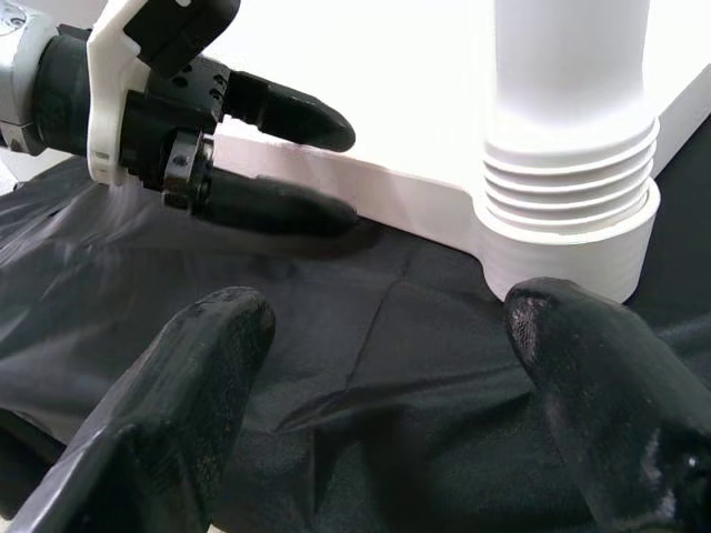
The distance from the mounted leg seen at [569, 143] to the point at [451, 232] is 3 in.
The distance from the point at [103, 197] to the point at [137, 81] is 9 in.
The distance from the point at [638, 302] to the point at [246, 272] is 7 in.
The distance from the point at [584, 322] to the point at [478, 211] is 3 in.
